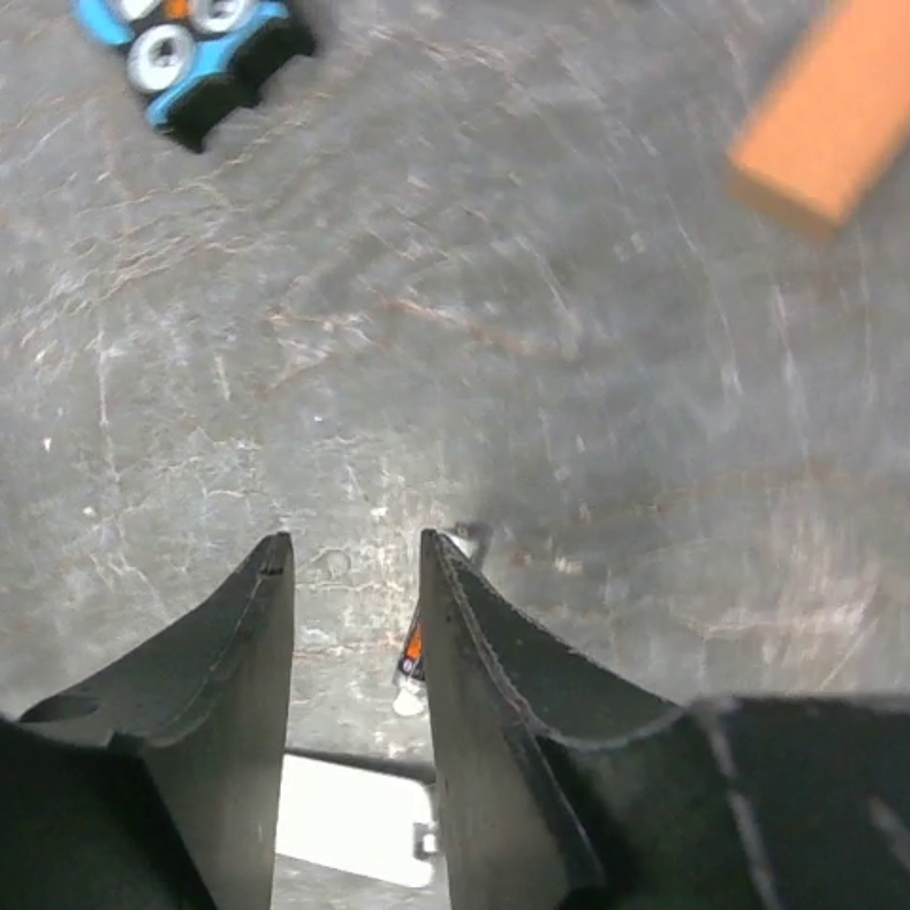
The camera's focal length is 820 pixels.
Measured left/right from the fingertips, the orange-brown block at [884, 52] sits 10.0 cm to the right.
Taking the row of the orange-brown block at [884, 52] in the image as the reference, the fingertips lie below it.
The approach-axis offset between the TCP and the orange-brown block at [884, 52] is 7.5 cm.
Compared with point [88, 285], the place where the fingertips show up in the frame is lower.
